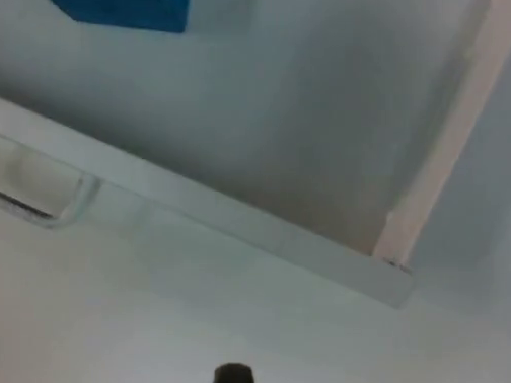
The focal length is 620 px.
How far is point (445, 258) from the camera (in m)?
0.262
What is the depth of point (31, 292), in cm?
27.5
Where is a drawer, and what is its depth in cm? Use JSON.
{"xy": [301, 125], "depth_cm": 26.8}
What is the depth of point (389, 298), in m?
0.206
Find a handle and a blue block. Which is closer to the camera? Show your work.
Handle: at (87, 187), depth ≈ 27.3 cm
Blue block: at (148, 5), depth ≈ 23.9 cm
Depths: 23.9 < 27.3
Closer: blue block
